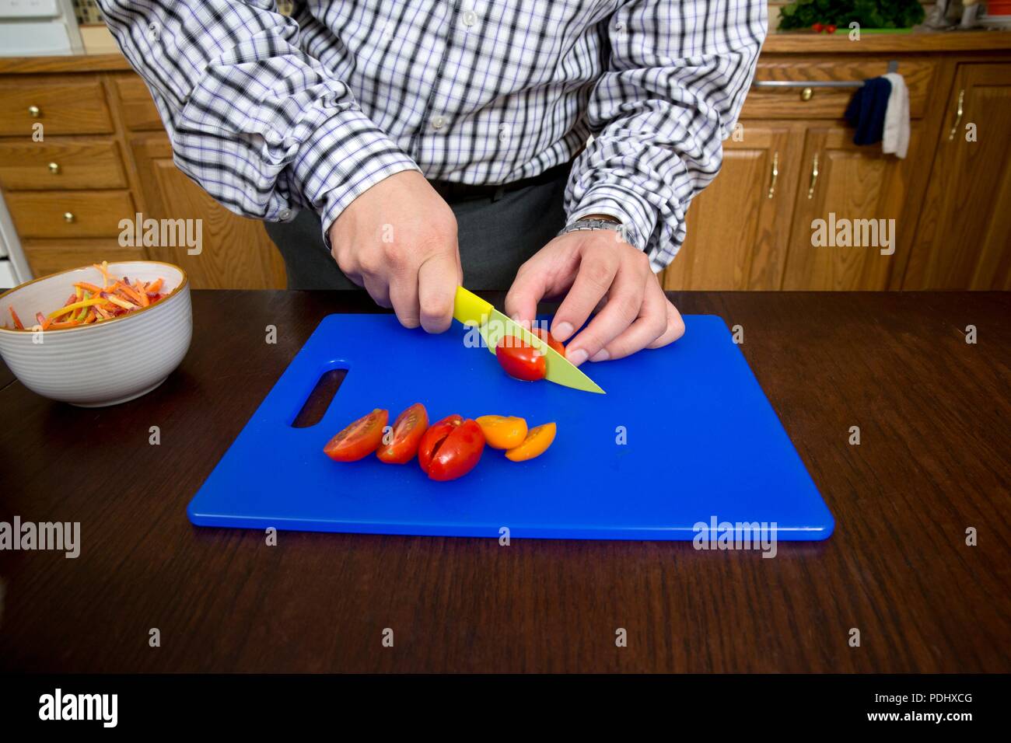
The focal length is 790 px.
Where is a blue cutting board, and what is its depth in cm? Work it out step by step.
Position in the image: (571, 491)
Edge pixels: (238, 441), (794, 451)
Span in the image = sqrt((794 - 238)^2 + (451 - 441)^2) = 556 px
Actual span: about 37.5 cm
Distance = focal length * actual span / span in the image = 790 * 37.5 / 556 = 53.3 cm
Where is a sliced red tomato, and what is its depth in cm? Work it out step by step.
Position in the image: (451, 448)
Edge pixels: (425, 471), (479, 426)
Span in the image = sqrt((479 - 425)^2 + (471 - 426)^2) = 70 px
Actual span: about 4.6 cm
Distance = focal length * actual span / span in the image = 790 * 4.6 / 70 = 51.9 cm
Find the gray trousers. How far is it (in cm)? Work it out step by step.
Position in the image: (478, 235)
Edge pixels: (284, 259), (563, 218)
Span in the image = sqrt((563 - 284)^2 + (259 - 218)^2) = 282 px
Actual span: about 31.0 cm
Distance = focal length * actual span / span in the image = 790 * 31.0 / 282 = 86.8 cm
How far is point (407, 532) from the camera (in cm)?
47.9
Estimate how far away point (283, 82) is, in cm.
62.8
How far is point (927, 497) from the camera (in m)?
0.489
